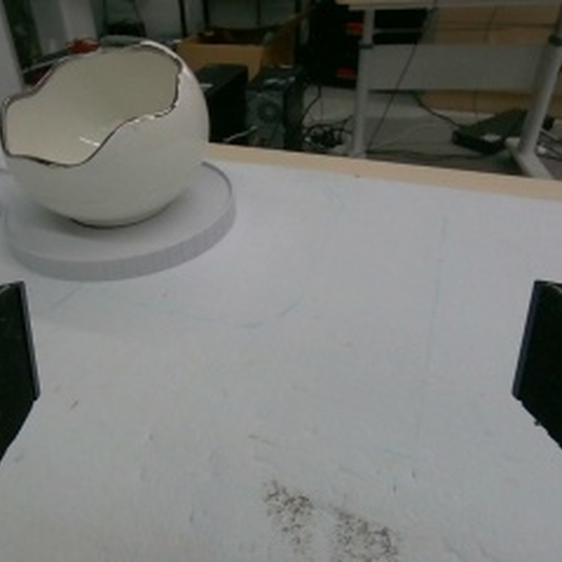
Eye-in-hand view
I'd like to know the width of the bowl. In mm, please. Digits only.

125

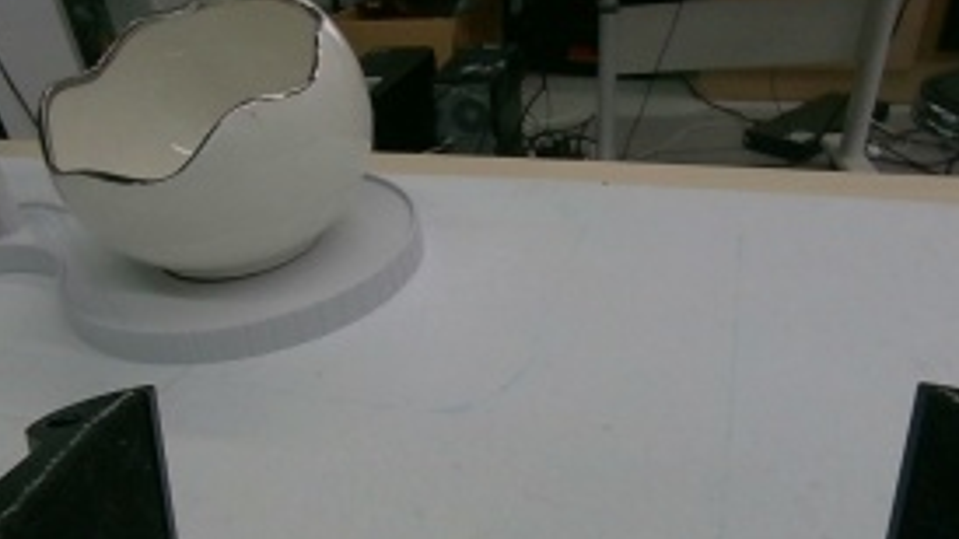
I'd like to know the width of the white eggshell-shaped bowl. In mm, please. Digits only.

125

